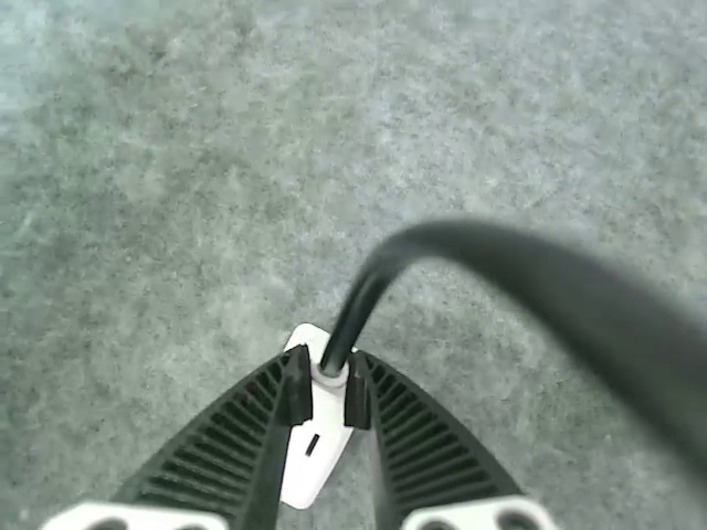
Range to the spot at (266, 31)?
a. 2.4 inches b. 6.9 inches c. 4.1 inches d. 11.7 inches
b.
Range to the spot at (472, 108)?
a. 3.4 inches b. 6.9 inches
b.
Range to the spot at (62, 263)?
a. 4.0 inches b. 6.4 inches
b.
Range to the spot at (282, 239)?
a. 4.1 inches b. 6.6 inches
b.
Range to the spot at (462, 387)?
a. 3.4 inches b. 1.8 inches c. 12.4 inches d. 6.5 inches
d.
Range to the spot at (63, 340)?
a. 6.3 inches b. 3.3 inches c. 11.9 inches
a.
